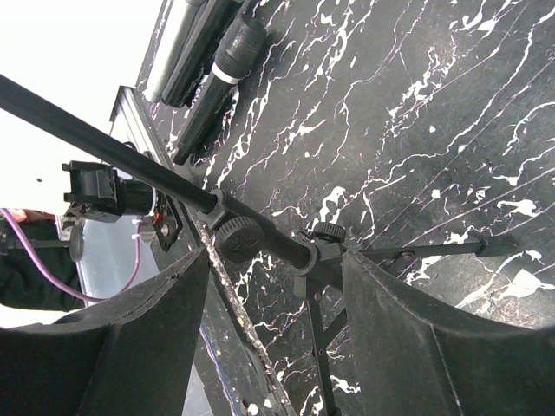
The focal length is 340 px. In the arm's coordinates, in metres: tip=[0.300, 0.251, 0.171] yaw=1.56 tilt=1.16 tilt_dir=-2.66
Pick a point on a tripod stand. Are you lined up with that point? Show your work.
Tripod stand: pixel (318, 257)
Spot straight below the gripper: (382, 251)
Offset right in the picture ≈ -0.022 m
Offset up in the picture ≈ -0.003 m
Picture right, in the arm's axes = (cos(yaw), sin(yaw)) = (cos(1.56), sin(1.56)) = (0.011, 1.000)
Picture up, in the arm's axes = (-sin(yaw), cos(yaw)) = (-1.000, 0.011)
Move = offset right × picture right + offset up × picture up = -0.022 × (0.011, 1.000) + (-0.003) × (-1.000, 0.011) = (0.003, -0.022) m
Target = tip + move = (0.300, 0.251) + (0.003, -0.022) = (0.303, 0.229) m
Distance to move = √(0.003² + (-0.022)²) = 0.022 m
Lined up (within 0.02 m)? 0.022 ≥ 0.02, so no
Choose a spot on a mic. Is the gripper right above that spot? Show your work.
Mic: pixel (209, 23)
Spot straight below the gripper: (382, 251)
Offset right in the picture ≈ -0.247 m
Offset up in the picture ≈ 0.277 m
Picture right, in the arm's axes = (cos(yaw), sin(yaw)) = (cos(1.56), sin(1.56)) = (0.011, 1.000)
Picture up, in the arm's axes = (-sin(yaw), cos(yaw)) = (-1.000, 0.011)
Move = offset right × picture right + offset up × picture up = -0.247 × (0.011, 1.000) + 0.277 × (-1.000, 0.011) = (-0.280, -0.244) m
Target = tip + move = (0.300, 0.251) + (-0.280, -0.244) = (0.020, 0.007) m
Distance to move = √((-0.280)² + (-0.244)²) = 0.371 m
Lined up (within 0.02 m)? 0.371 ≥ 0.02, so no
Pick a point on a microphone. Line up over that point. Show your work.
Microphone: pixel (241, 43)
Spot straight below the gripper: (382, 251)
Offset right in the picture ≈ -0.180 m
Offset up in the picture ≈ 0.223 m
Picture right, in the arm's axes = (cos(yaw), sin(yaw)) = (cos(1.56), sin(1.56)) = (0.011, 1.000)
Picture up, in the arm's axes = (-sin(yaw), cos(yaw)) = (-1.000, 0.011)
Move = offset right × picture right + offset up × picture up = -0.180 × (0.011, 1.000) + 0.223 × (-1.000, 0.011) = (-0.225, -0.178) m
Target = tip + move = (0.300, 0.251) + (-0.225, -0.178) = (0.075, 0.073) m
Distance to move = √((-0.225)² + (-0.178)²) = 0.287 m
Already lined up (within 0.02 m)? 0.287 ≥ 0.02, so no
